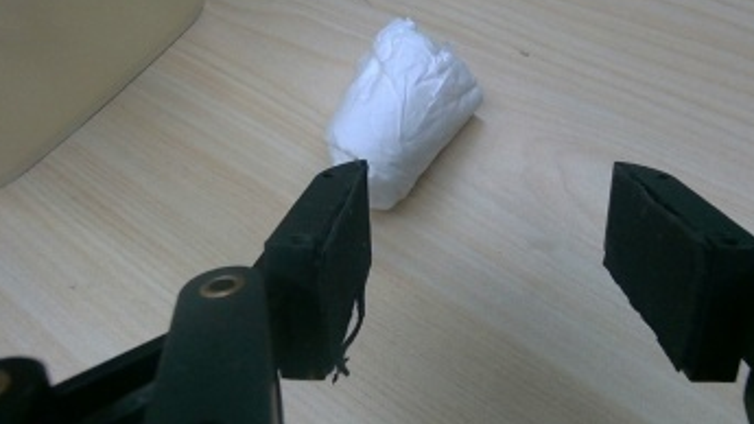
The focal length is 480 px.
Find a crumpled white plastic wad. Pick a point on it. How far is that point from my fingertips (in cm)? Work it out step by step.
Where the fingertips would meet: at (484, 191), depth ≈ 11.2 cm
Crumpled white plastic wad: at (407, 110), depth ≈ 15.6 cm
Forward = object depth - fingertip depth = 15.6 - 11.2 = 4.4 cm
Right of the fingertips ≈ -2.2 cm
Down from the fingertips ≈ -2.4 cm
Distance = sqrt(forward^2 + right^2 + down^2) = sqrt(4.4^2 + (-2.2)^2 + (-2.4)^2) = 5.5 cm
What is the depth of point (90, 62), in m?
0.197
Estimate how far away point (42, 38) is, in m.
0.178
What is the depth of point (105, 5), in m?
0.193
